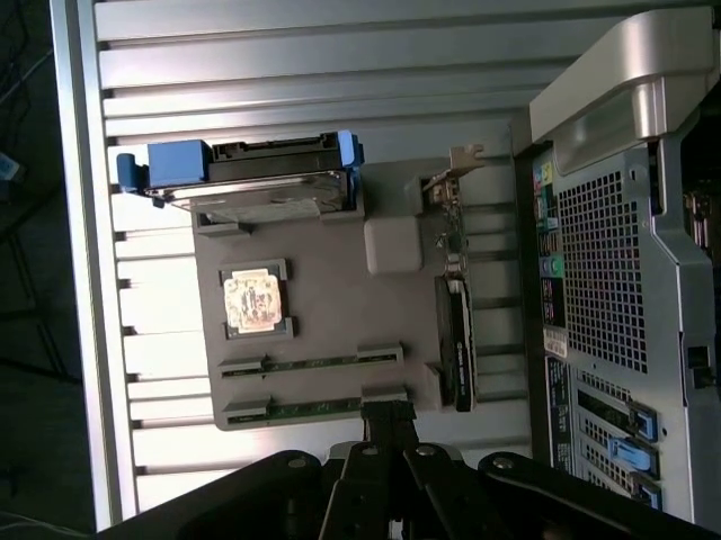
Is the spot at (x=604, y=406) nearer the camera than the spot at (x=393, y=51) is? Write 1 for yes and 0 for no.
1

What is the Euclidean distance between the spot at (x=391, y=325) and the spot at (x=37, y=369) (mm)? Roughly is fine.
1042 millimeters.

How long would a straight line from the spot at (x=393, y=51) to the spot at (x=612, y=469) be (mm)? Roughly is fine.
360 millimeters.

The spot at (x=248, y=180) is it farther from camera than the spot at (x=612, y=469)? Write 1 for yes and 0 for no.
0

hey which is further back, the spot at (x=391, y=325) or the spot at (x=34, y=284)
The spot at (x=34, y=284).

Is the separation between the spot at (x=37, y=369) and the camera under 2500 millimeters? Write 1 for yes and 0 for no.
1

